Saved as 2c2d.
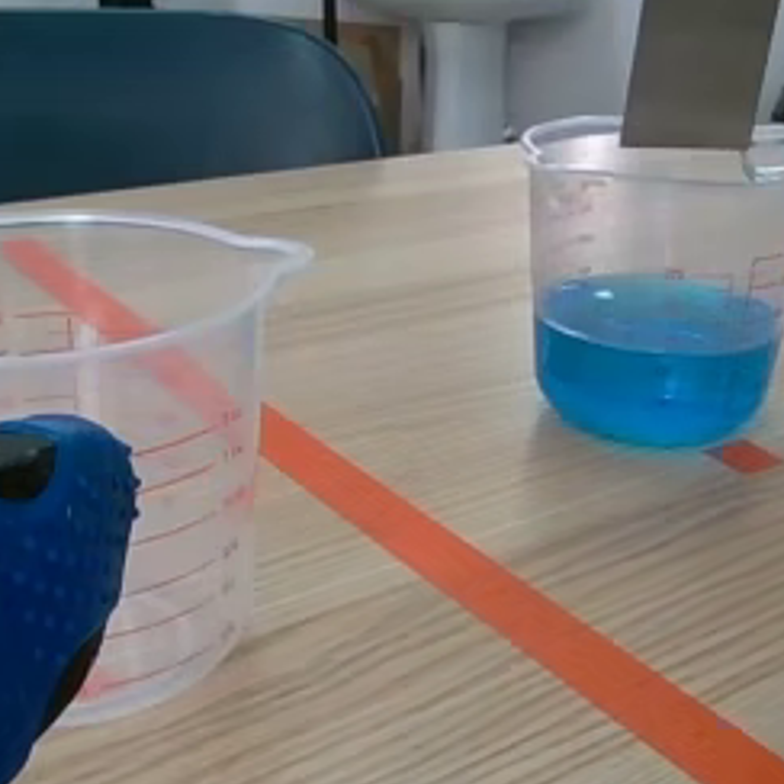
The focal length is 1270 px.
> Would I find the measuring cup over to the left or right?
Right
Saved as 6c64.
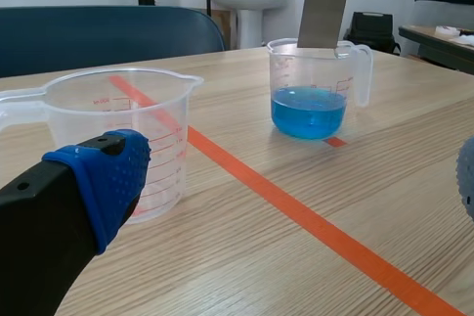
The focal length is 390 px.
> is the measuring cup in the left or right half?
Right
